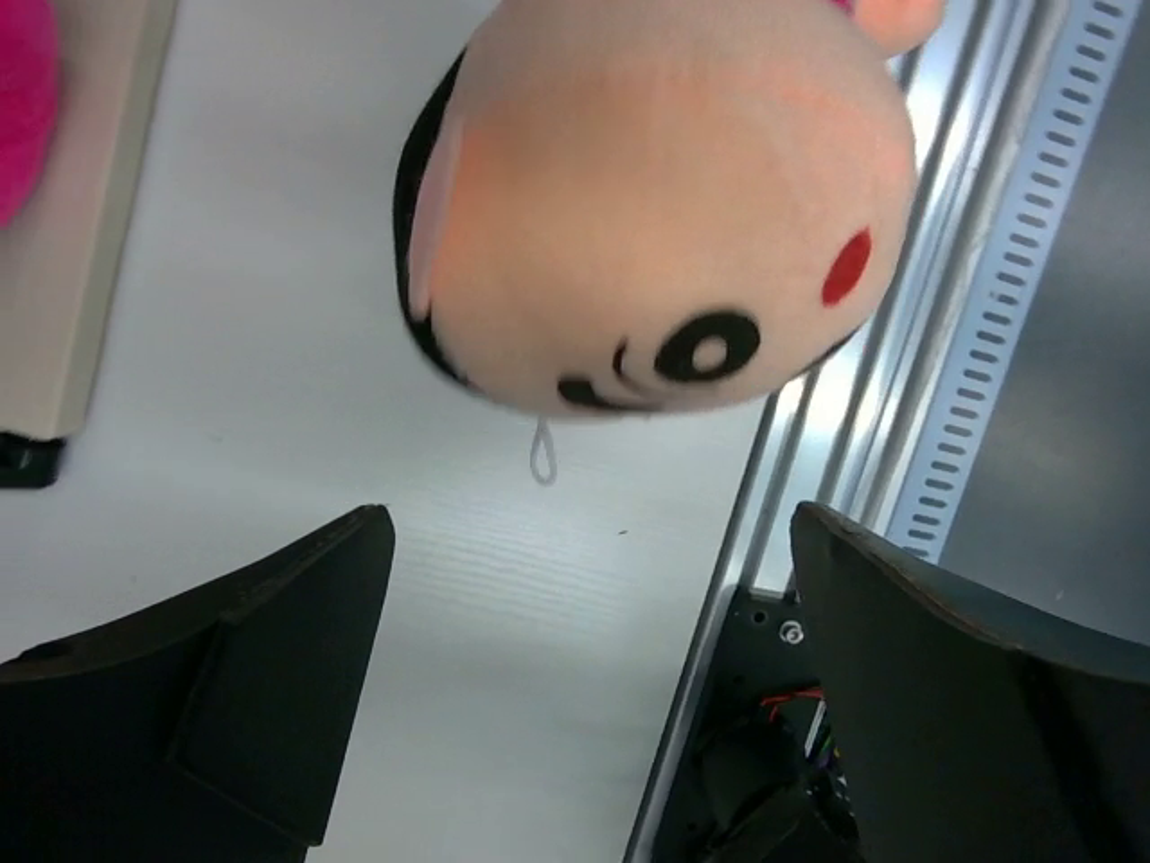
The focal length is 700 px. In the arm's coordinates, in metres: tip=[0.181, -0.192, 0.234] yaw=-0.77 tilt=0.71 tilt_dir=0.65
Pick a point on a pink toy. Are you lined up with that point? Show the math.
Pink toy: pixel (29, 49)
Where the gripper would land if it went straight down: (541, 399)
Gap right in the image ≈ -0.182 m
Gap up in the image ≈ 0.138 m
Image right, in the arm's axes = (cos(yaw), sin(yaw)) = (cos(-0.77), sin(-0.77)) = (0.718, -0.696)
Image up, in the arm's axes = (-sin(yaw), cos(yaw)) = (0.696, 0.718)
Move = gap right × image right + gap up × image up = -0.182 × (0.718, -0.696) + 0.138 × (0.696, 0.718) = (-0.035, 0.226) m
New position = tip + move = (0.181, -0.192) + (-0.035, 0.226) = (0.146, 0.034) m
Distance to move = √((-0.035)² + 0.226²) = 0.229 m
Lined up (within 0.02 m)? 0.229 ≥ 0.02, so no
